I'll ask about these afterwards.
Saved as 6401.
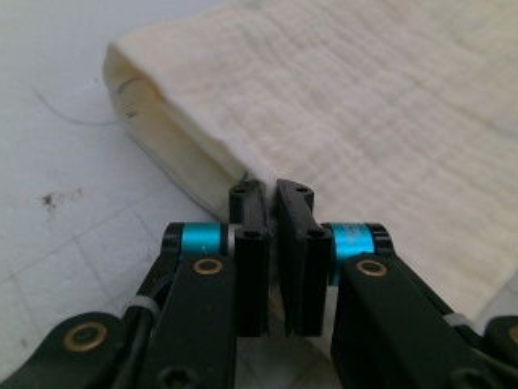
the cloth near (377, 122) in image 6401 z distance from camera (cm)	15
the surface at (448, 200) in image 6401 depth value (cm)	13
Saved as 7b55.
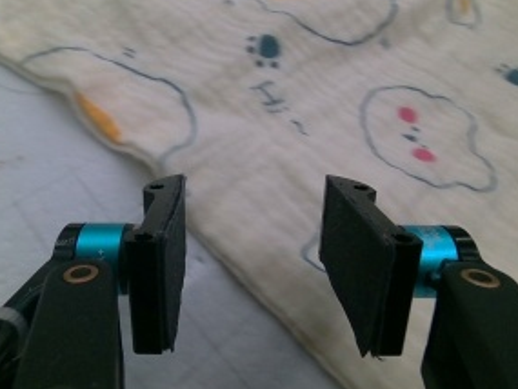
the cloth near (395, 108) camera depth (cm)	17
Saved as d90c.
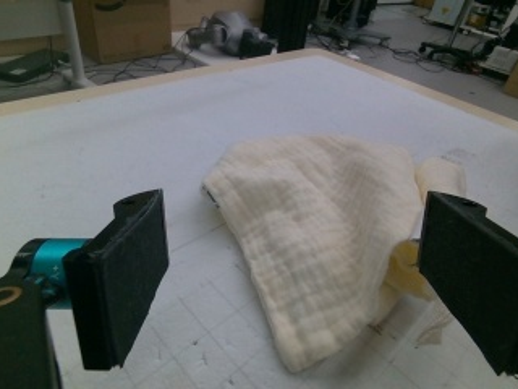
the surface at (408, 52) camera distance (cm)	321
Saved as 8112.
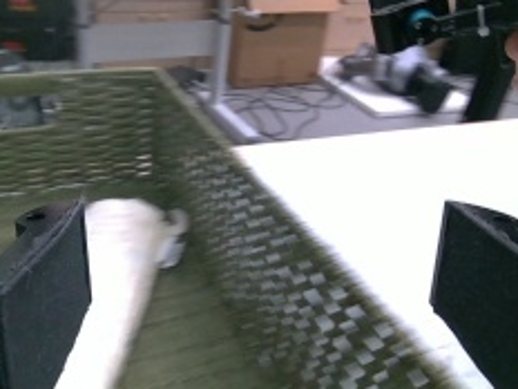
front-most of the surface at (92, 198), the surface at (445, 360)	surface at (445, 360)
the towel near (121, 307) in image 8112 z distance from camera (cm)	32
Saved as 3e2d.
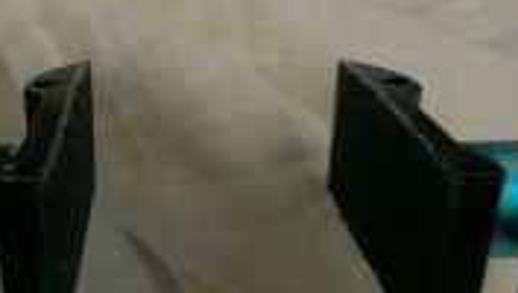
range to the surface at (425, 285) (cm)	8
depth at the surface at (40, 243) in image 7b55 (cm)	11
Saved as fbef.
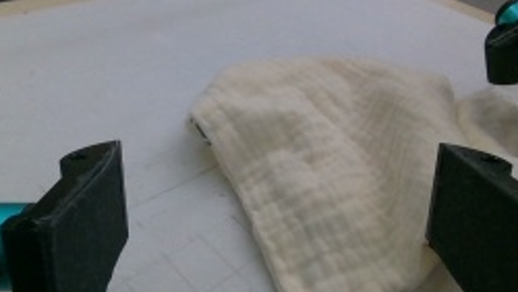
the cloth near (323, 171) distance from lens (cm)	21
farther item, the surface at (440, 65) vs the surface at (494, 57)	surface at (440, 65)
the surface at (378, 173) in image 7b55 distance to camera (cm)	15
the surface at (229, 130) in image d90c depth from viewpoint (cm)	34
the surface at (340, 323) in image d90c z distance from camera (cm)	17
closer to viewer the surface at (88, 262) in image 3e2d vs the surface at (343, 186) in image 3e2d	surface at (343, 186) in image 3e2d
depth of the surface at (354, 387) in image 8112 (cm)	23
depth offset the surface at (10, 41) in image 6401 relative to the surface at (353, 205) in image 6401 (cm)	4
